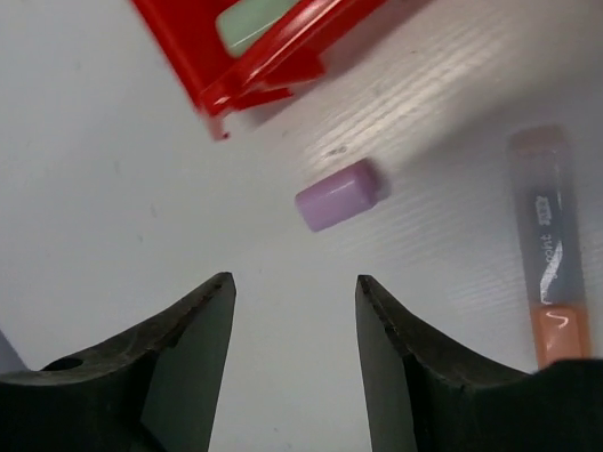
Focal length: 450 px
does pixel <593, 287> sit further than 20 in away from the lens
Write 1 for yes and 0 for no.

0

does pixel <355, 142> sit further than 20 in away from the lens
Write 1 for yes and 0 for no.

0

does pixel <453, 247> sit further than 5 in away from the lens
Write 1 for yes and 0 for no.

1

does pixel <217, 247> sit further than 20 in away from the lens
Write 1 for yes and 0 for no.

0

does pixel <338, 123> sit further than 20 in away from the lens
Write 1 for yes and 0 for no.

0

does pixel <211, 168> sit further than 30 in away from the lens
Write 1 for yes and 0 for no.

0

